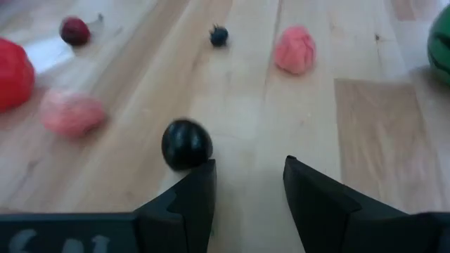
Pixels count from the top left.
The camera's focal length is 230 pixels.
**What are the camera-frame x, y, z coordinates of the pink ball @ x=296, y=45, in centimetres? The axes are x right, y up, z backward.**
(4.4, 5.4, -14.5)

